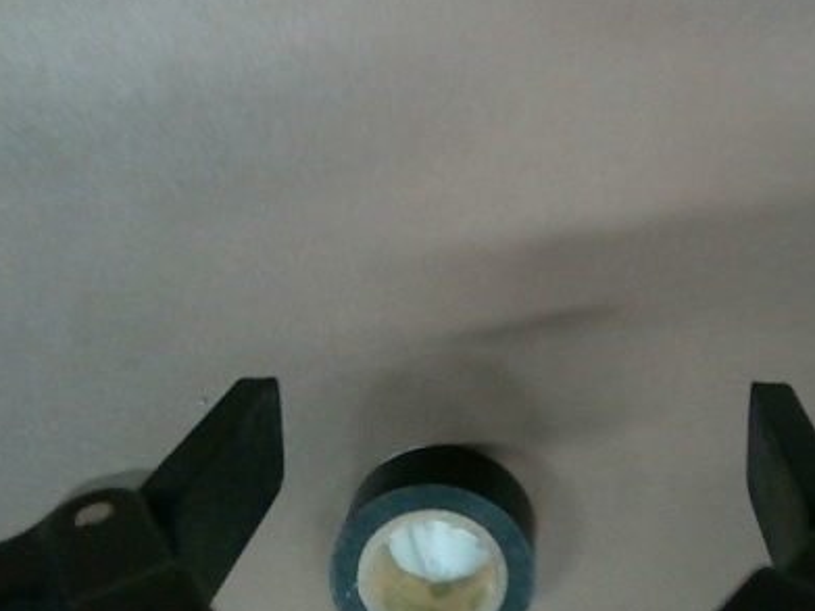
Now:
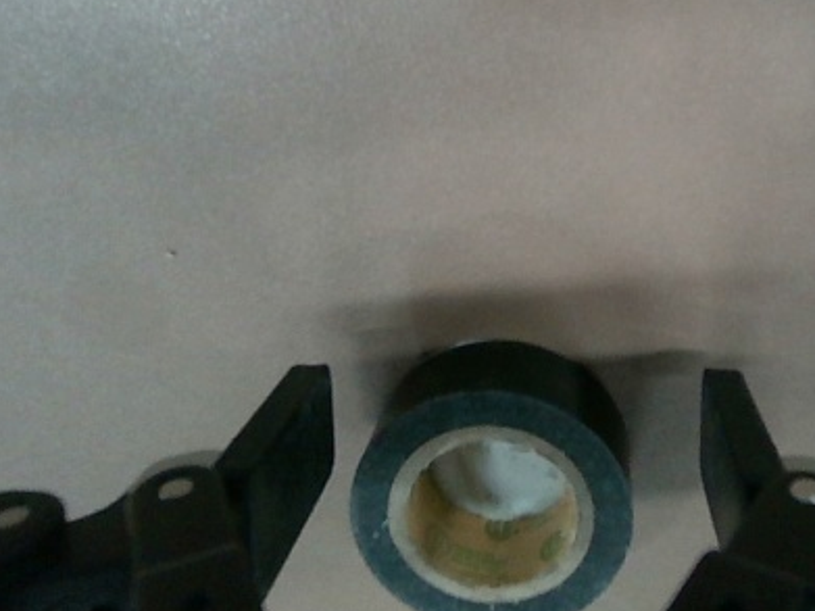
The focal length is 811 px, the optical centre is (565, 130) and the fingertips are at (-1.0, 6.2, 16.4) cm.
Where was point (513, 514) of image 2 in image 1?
[450, 576]
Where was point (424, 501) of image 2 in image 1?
[383, 568]
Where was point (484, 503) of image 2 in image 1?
[428, 568]
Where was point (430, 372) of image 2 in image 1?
[390, 469]
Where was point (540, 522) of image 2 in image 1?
[470, 582]
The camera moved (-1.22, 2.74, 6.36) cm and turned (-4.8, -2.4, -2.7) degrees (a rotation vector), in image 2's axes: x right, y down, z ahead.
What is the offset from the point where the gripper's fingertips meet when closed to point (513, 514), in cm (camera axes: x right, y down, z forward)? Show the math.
Same point in image 1: (450, 576)
Lens distortion: too large to triangulate
Estimated depth ≈ 15.7 cm
Right of the camera = (x - centre x) * depth / focal length = (513 - 565) * 15.7 / 811 = -1.0 cm
Down from the camera = (y - centre y) * depth / focal length = (514 - 130) * 15.7 / 811 = 7.4 cm
From the fingertips = (right, down, depth) - fingertips = (-1.0, 7.4, 15.7) - (-1.0, 6.2, 16.4) = (0.0, 1.2, -0.7) cm
Between the fingers? maybe
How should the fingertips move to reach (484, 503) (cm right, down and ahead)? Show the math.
Same point in image 1: (428, 568)
Lens distortion: too large to triangulate
Estimated depth ≈ 15.7 cm
Right of the camera = (x - centre x) * depth / focal length = (484 - 565) * 15.7 / 811 = -1.6 cm
Down from the camera = (y - centre y) * depth / focal length = (503 - 130) * 15.7 / 811 = 7.2 cm
From the fingertips = (right, down, depth) - fingertips = (-1.6, 7.2, 15.7) - (-1.0, 6.2, 16.4) = (-0.6, 1.0, -0.7) cm
Between the fingers? yes
